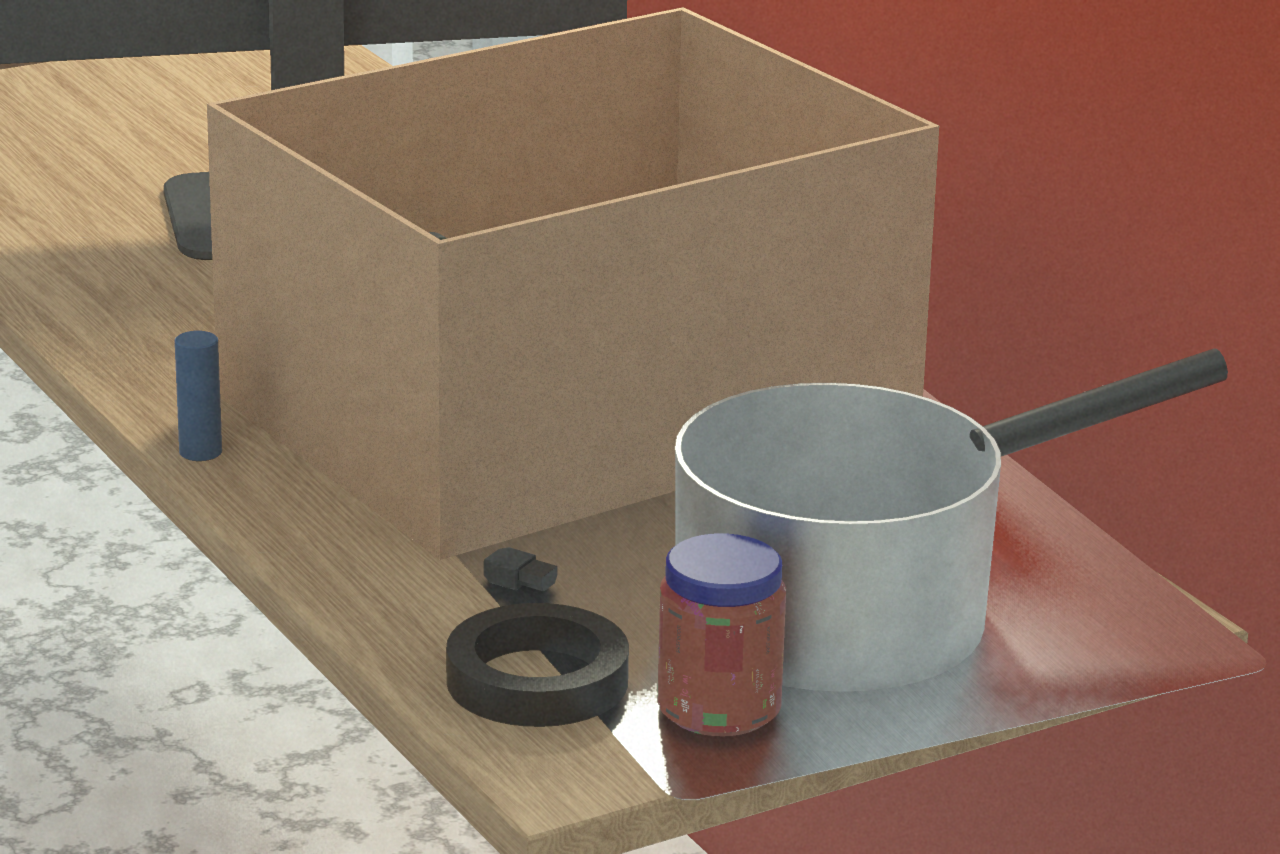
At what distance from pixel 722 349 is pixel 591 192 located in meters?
0.31

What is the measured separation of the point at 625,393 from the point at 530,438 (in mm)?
76

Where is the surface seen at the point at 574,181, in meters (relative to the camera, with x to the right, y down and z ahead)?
(-0.049, -0.182, 2.530)

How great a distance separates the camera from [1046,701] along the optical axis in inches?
80.57

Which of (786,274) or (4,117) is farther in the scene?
(4,117)

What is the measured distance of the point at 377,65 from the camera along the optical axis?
3069 millimetres

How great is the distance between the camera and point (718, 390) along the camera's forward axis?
2.29 m

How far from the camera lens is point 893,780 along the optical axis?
3.03m

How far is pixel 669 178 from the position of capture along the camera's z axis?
2582 mm

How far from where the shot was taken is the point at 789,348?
2.31 m

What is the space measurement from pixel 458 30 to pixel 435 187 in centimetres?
27.7

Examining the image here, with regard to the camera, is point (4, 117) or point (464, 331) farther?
point (4, 117)

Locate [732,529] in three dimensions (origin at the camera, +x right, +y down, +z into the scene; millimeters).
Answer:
(55, 61, 2031)

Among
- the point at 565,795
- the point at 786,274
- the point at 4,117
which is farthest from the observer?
the point at 4,117

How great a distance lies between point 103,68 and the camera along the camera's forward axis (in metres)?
3.05

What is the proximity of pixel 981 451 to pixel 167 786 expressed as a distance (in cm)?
155.2

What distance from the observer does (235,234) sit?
7.662ft
